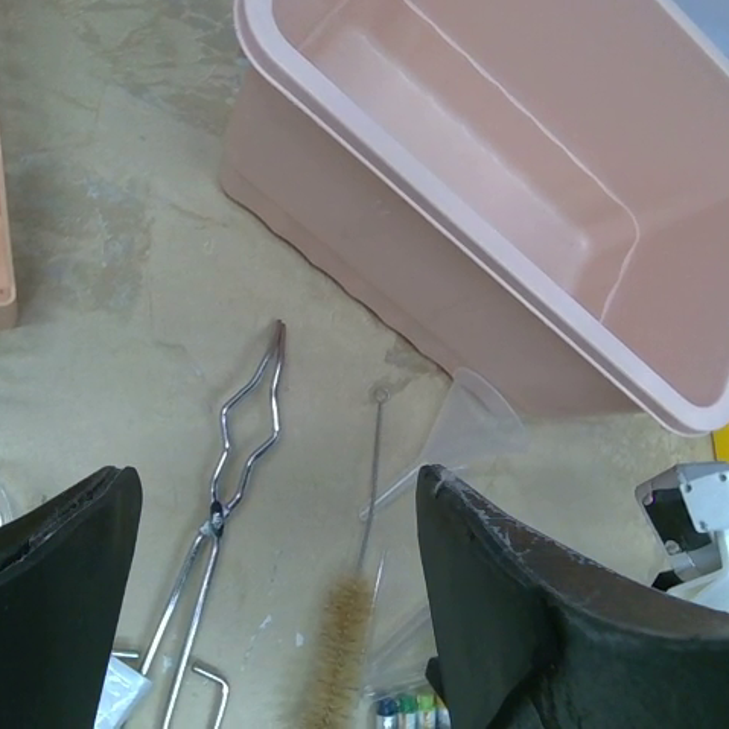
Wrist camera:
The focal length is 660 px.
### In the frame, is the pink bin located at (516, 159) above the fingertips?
Yes.

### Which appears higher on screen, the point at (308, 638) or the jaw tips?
In the camera image, the jaw tips appear higher than the point at (308, 638).

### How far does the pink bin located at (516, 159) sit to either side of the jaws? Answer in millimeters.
155 millimeters right.

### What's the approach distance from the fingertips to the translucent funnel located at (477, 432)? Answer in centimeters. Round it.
Close to 17 centimeters.

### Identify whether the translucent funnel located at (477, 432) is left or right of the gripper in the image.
Right, that's it.

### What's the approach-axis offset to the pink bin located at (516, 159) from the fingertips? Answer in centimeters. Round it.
34 centimeters along the approach axis.

